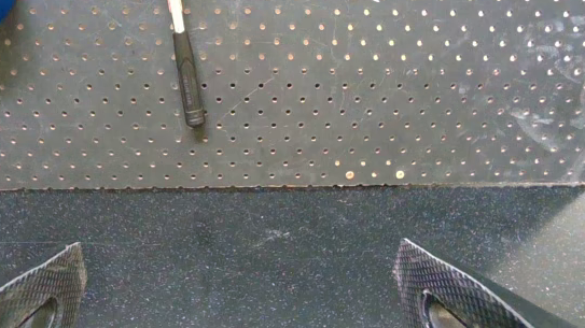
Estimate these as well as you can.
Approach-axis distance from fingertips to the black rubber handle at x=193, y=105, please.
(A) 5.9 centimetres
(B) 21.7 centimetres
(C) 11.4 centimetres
B
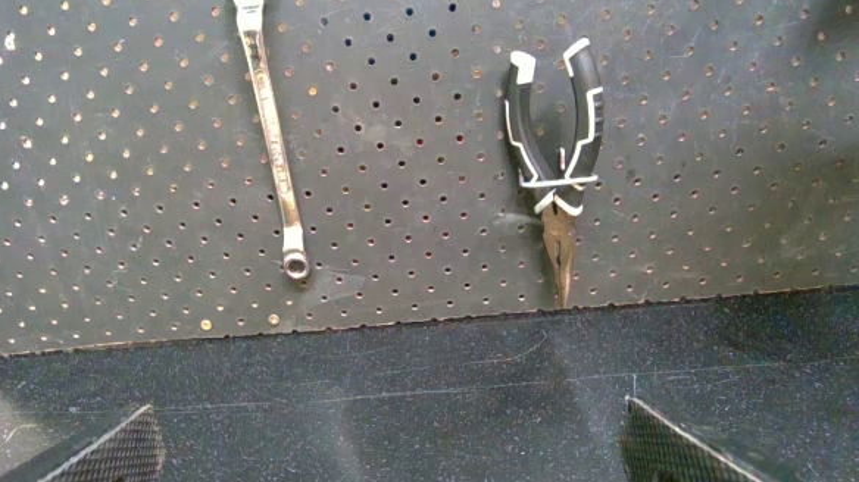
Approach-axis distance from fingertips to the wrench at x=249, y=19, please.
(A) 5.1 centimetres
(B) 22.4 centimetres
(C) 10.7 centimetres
B
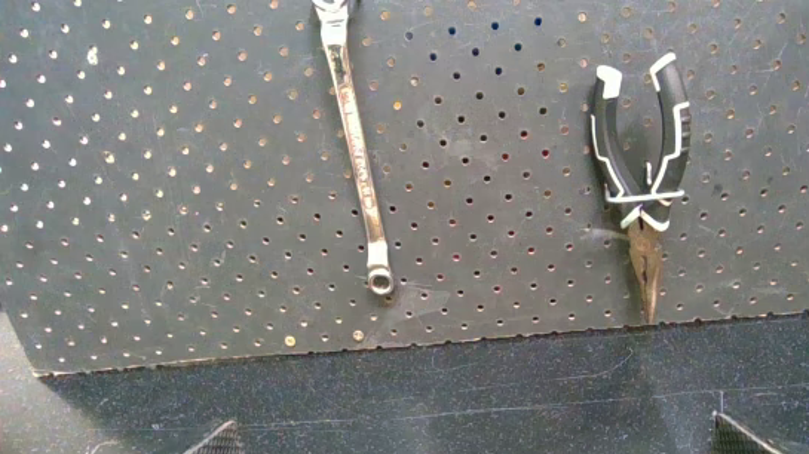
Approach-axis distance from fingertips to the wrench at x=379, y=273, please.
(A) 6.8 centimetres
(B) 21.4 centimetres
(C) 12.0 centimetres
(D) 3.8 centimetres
B
